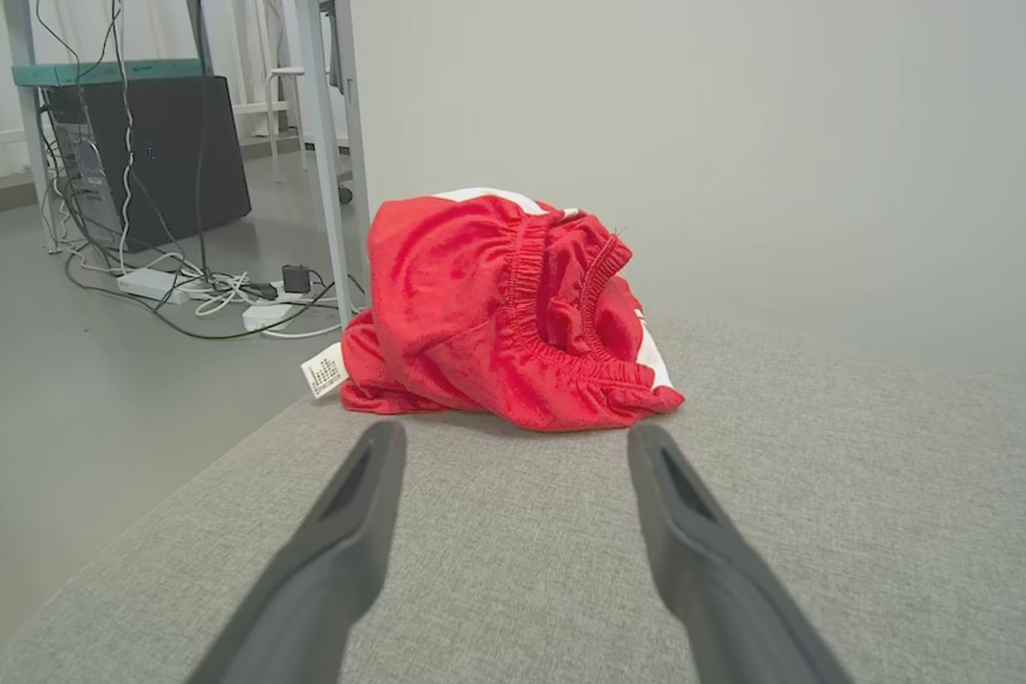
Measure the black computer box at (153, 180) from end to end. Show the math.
Real span ≈ 45.4 cm
Endpoints: (134, 81), (166, 244)
Apparent span = sqrt((166 - 134)^2 + (244 - 81)^2) = 166 px
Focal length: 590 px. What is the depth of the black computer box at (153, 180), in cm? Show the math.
Distance from the camera = focal length * real span / apparent span = 590 * 45.4 / 166 = 161.4 cm
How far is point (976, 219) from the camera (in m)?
0.63
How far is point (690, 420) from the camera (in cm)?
33.1
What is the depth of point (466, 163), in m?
0.86
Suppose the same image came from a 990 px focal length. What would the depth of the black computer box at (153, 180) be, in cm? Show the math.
Distance from the camera = focal length * real span / apparent span = 990 * 45.4 / 166 = 270.8 cm
